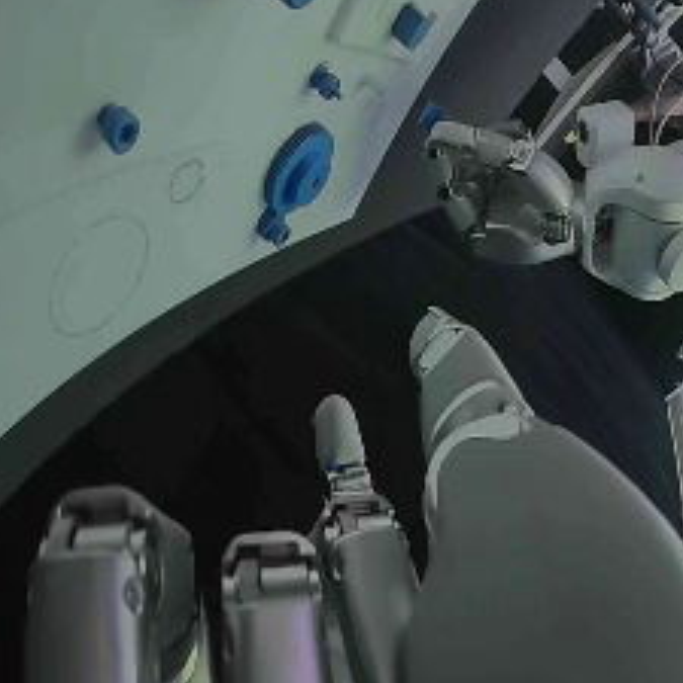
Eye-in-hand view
<question>Which of the surface at (651, 438) and the surface at (405, 59) is at the front, depth-wise?</question>
<answer>The surface at (405, 59)</answer>
<question>distance camera the surface at (95, 390)
I need it in cm.</question>
<answer>28.3 cm</answer>
<question>When you look at this picture and think about how far things are from the camera, which would you say is nearer, the surface at (405, 135) or the surface at (338, 56)?</question>
<answer>The surface at (338, 56)</answer>
<question>In this picture, how far from the camera is the surface at (320, 104)? I need it in cm.</question>
<answer>29.2 cm</answer>
